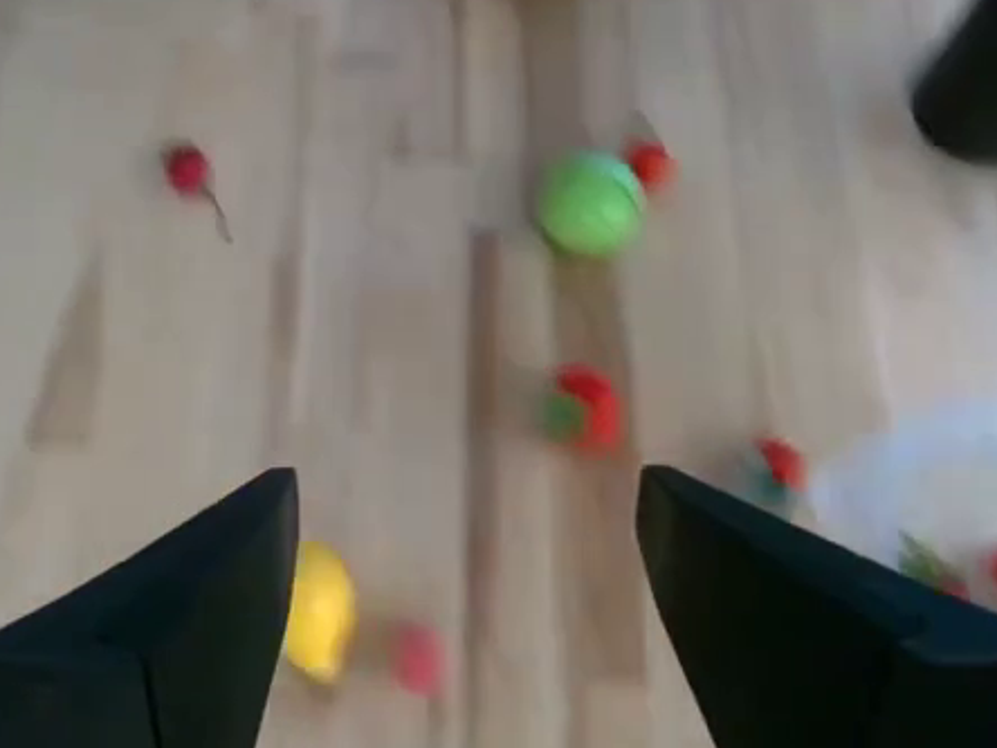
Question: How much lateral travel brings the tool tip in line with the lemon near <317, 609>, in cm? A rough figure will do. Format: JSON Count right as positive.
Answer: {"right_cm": -5}

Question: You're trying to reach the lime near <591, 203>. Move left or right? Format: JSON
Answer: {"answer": "right"}

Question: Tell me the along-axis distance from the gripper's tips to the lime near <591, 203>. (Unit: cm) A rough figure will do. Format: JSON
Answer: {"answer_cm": 27}

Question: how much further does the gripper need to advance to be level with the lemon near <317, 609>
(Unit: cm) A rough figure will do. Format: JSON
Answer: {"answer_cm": 15}

